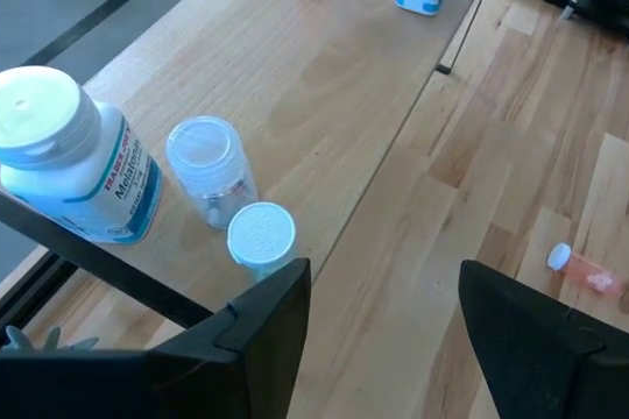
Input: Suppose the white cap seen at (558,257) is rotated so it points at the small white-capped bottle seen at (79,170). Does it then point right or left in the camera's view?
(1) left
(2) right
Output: (1)
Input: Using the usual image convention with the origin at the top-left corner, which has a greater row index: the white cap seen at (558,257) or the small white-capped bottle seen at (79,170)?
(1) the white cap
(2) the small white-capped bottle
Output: (1)
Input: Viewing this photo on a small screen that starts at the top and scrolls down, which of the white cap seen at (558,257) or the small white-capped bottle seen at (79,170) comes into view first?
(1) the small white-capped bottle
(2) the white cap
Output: (1)
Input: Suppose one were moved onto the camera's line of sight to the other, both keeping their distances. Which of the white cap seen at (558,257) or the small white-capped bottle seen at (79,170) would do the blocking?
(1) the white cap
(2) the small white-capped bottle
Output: (2)
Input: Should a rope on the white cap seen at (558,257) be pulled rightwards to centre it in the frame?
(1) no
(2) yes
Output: (1)
